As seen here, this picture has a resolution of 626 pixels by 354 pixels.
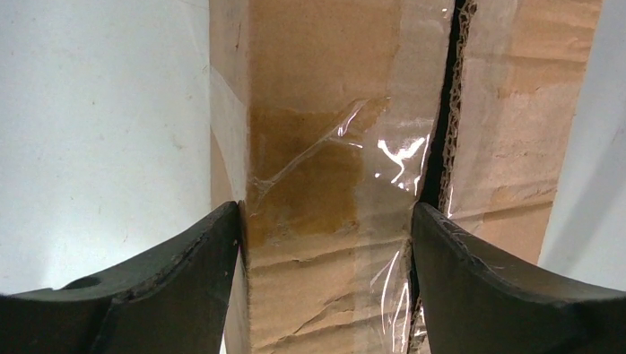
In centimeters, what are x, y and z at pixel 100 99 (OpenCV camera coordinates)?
(-14.9, -5.4, 27.6)

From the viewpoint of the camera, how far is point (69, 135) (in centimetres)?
27.7

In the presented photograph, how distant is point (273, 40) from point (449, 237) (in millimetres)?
73

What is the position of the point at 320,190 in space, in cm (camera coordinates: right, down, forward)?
(0.3, 0.4, 12.6)

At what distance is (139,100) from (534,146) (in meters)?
0.257

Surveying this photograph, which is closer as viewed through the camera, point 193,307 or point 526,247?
point 193,307

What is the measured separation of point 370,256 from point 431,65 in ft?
0.230

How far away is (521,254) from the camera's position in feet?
0.549

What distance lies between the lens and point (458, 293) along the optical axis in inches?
3.73

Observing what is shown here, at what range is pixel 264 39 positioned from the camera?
0.347 ft

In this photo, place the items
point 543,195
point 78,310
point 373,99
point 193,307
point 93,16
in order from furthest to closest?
1. point 93,16
2. point 543,195
3. point 373,99
4. point 193,307
5. point 78,310

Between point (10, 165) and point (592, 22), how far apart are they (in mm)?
346

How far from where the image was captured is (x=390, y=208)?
13.6 centimetres

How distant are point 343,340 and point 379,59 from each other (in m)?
0.104

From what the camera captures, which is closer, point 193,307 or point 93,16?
point 193,307

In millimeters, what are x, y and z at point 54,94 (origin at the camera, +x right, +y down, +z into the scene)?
(-174, -56, 265)

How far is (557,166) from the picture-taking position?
0.527ft

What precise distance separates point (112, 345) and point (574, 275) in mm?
677

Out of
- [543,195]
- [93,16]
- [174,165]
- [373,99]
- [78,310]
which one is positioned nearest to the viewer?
[78,310]

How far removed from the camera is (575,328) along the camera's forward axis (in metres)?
0.050

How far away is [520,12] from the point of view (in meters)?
0.131

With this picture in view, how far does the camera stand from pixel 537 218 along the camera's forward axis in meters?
0.165
